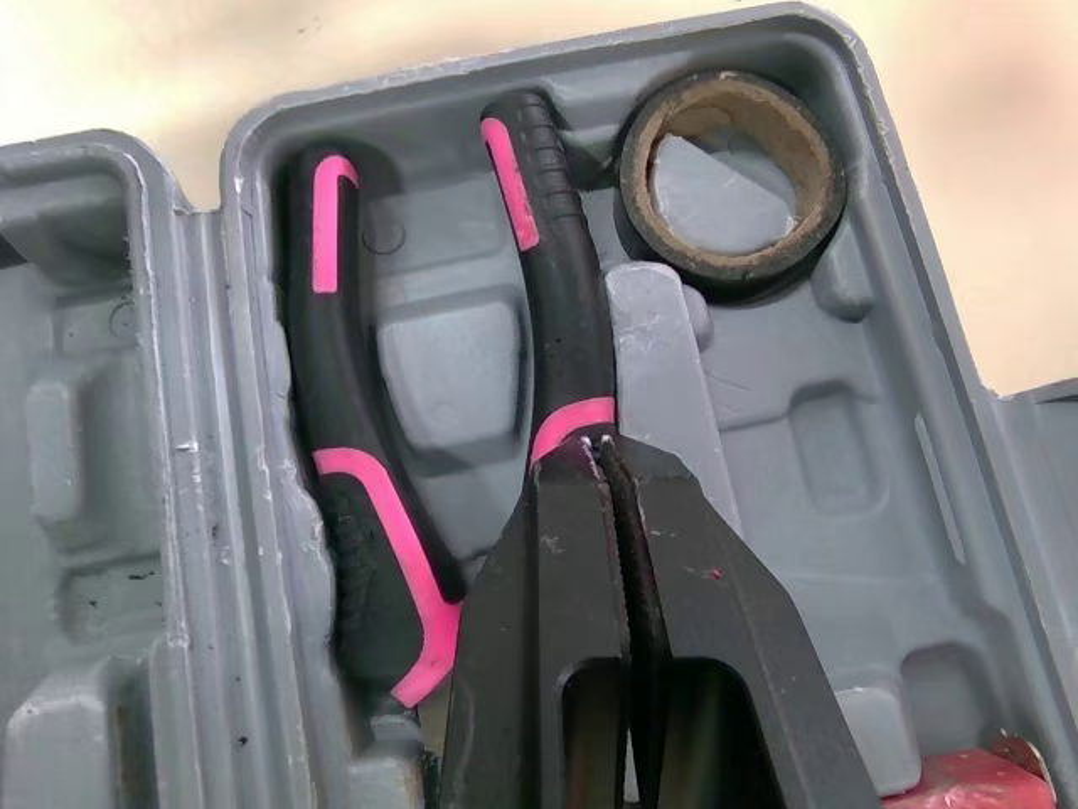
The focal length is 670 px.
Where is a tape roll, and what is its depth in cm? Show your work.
Pixel: (704, 101)
Endpoints: (649, 98), (814, 262)
Size in pixels = sqrt((814 - 649)**2 + (262 - 98)**2) = 233 px
Physical size ~ 4.3 cm
Depth = focal length * physical size / size in pixels = 670 * 4.3 / 233 = 12.4 cm
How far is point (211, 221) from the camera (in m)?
0.119
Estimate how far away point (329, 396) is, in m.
0.114
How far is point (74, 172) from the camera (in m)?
0.118
